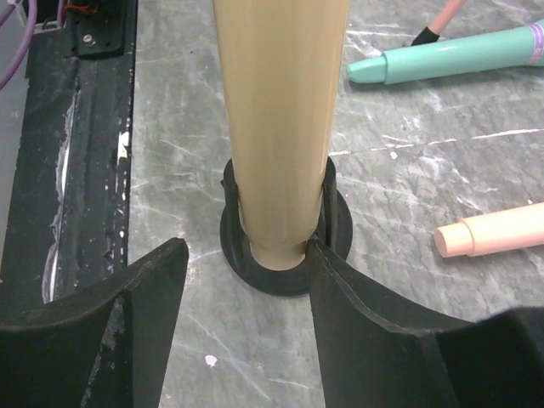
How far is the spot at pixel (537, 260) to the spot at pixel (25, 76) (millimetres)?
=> Close to 544 millimetres.
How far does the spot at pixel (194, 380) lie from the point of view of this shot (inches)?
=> Its depth is about 11.5 inches.
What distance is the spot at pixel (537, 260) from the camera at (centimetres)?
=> Close to 31.2 centimetres.
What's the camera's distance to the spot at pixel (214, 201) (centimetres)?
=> I'd estimate 34.5 centimetres.
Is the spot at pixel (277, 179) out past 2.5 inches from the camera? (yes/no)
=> Yes
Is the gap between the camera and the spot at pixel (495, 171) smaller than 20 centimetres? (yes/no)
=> No
